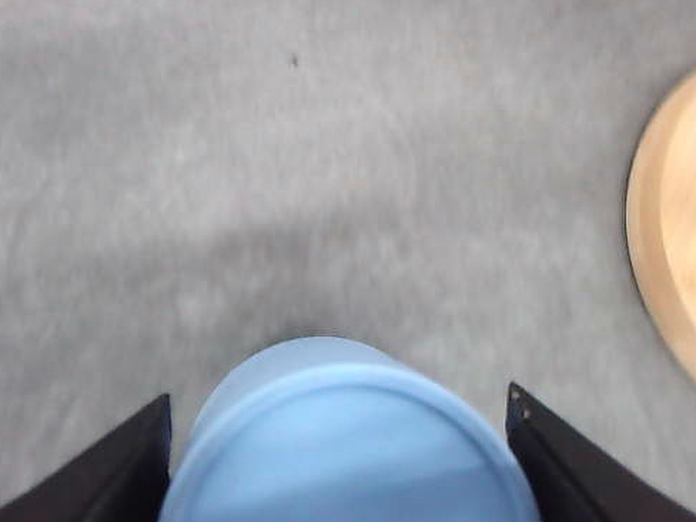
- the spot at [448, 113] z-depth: 23.3cm
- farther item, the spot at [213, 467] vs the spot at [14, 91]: The spot at [14, 91]
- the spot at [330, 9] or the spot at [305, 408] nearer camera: The spot at [305, 408]
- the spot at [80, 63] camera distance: 22.6cm
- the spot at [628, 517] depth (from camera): 8.3cm
